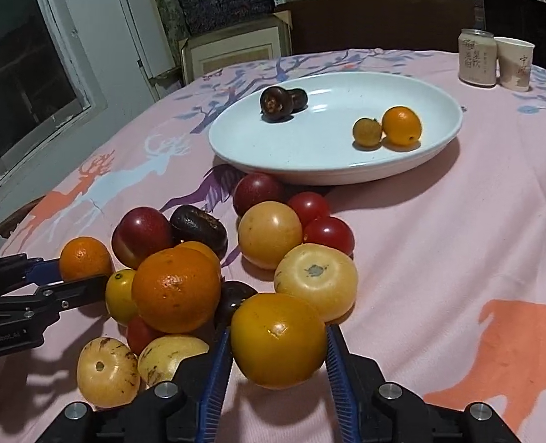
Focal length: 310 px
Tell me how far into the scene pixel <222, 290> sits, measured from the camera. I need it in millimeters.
Looks like 154 mm.
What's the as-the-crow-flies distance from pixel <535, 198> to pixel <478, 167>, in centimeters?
Estimated: 6.3 cm.
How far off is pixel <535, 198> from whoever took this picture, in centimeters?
Pixel <535, 198> sits about 17.2 cm away.
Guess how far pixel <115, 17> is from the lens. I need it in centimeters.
Its depth is about 116.1 cm.
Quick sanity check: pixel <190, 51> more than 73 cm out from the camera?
yep
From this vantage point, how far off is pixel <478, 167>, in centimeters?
I'd say 22.5 cm.
